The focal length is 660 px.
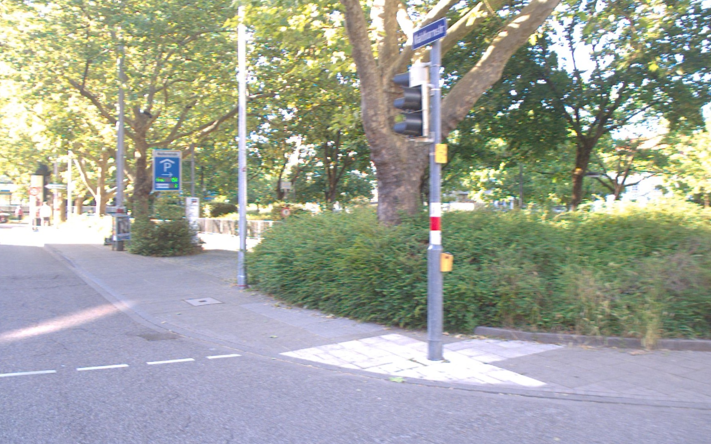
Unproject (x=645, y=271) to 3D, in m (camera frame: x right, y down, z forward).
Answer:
(4.10, 0.66, 9.32)

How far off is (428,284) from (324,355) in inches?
73.1

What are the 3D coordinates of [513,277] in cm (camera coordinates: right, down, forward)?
(202, 68, 846)

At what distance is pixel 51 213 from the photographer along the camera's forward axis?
182 ft

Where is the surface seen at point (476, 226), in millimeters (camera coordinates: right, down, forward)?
(1839, 60, 10062)

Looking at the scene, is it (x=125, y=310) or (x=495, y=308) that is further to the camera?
(x=125, y=310)

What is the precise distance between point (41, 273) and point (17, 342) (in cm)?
1002

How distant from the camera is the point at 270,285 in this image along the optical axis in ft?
39.4

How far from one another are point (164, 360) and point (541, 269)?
16.7 ft

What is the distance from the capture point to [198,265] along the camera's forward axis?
62.7ft

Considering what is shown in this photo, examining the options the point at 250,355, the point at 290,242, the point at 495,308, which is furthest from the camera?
the point at 290,242

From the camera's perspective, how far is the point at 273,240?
1297 centimetres

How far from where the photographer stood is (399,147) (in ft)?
33.2

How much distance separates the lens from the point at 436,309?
7287 mm

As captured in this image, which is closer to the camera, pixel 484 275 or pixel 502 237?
pixel 484 275

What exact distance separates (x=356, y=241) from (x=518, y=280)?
270 cm

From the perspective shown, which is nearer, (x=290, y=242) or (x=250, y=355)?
(x=250, y=355)

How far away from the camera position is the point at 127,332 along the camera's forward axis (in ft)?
30.6

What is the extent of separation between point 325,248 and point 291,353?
3.16m

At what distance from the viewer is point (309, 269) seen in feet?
35.7

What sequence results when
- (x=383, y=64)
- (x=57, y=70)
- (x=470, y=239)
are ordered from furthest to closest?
1. (x=57, y=70)
2. (x=383, y=64)
3. (x=470, y=239)

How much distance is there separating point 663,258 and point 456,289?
2.71m

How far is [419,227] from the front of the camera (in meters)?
10.1
